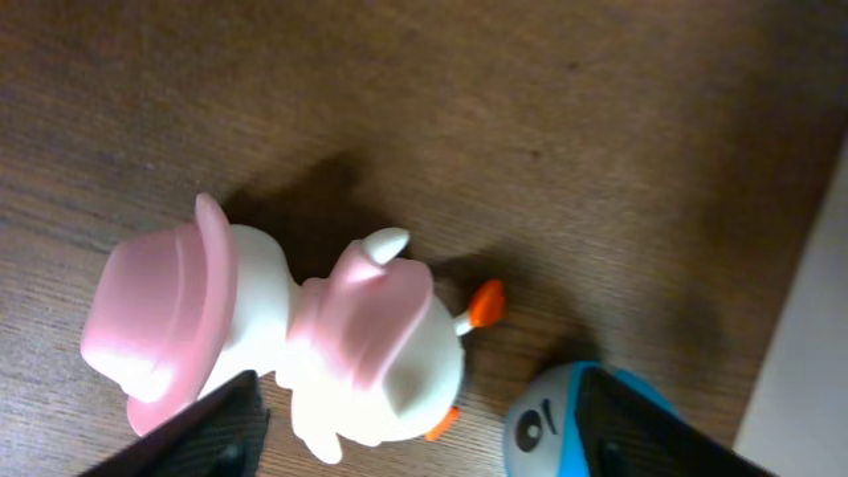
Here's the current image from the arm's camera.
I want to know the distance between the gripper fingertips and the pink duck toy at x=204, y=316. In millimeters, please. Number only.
56
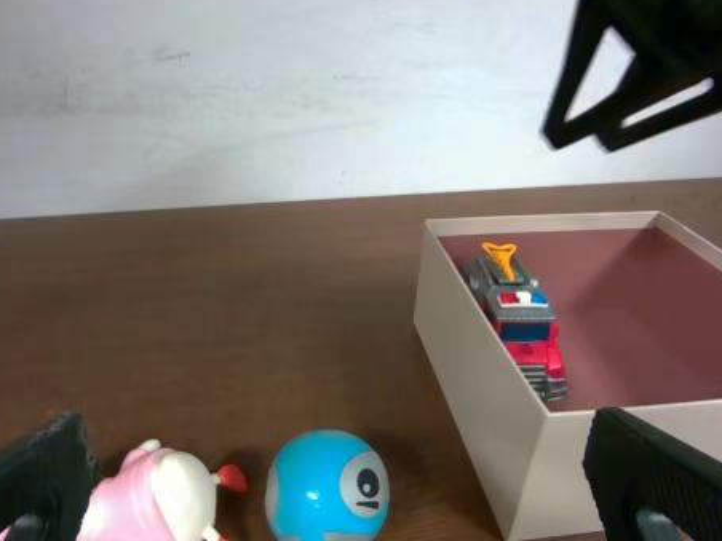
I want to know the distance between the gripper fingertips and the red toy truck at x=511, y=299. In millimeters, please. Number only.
254
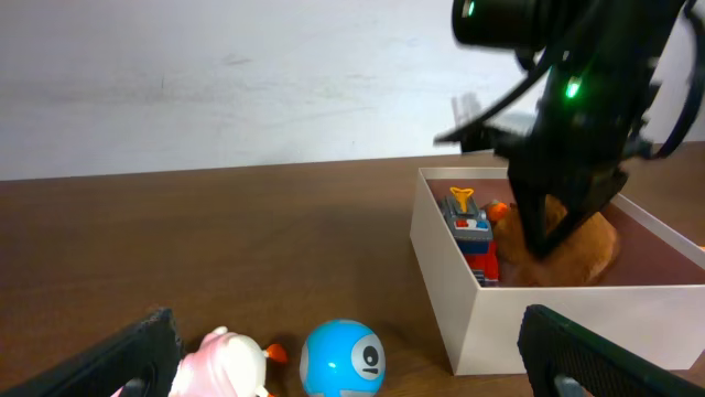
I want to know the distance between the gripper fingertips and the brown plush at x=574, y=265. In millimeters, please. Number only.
277
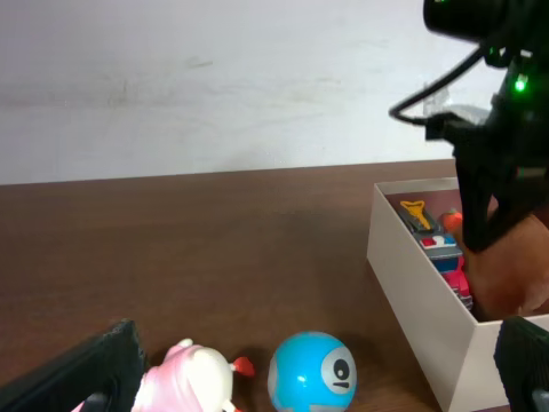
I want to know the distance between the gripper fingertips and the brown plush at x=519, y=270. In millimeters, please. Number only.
290
